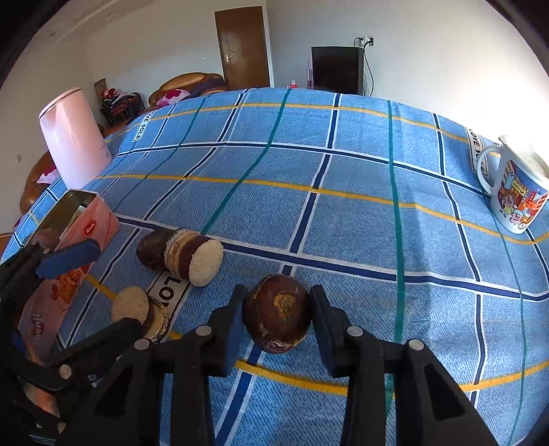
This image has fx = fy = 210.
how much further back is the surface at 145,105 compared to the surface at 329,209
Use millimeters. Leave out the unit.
2667
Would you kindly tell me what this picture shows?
It shows a black gripper with a dark, round object at its fingertips above a checked tablecloth, with a few other items around it.
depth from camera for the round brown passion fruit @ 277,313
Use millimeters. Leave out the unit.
98
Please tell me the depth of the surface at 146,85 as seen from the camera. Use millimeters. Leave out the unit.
2577
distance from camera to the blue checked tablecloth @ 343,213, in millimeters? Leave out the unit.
171
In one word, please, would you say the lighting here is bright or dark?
Bright
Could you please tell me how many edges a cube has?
A cube has 12 edges.
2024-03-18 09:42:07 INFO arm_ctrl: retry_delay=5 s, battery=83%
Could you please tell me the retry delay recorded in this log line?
The retry delay is 5 s.
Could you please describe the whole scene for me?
A black gripper reaches over a table covered with a blue checked cloth, with a dark round object between its fingertips. Some brown and cream round items and a reddish box are on the left, along with a pink cup-like container, and a patterned mug stands on the right. Behind the table are pale walls, a brown door and some brown seating.
